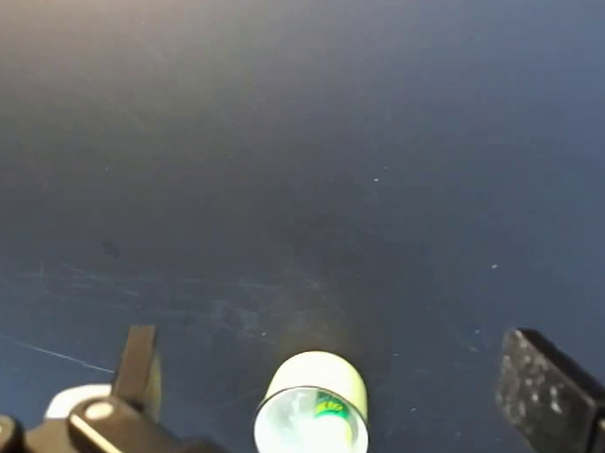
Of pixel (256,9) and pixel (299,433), pixel (299,433) is higher.
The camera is 553 mm above the table.
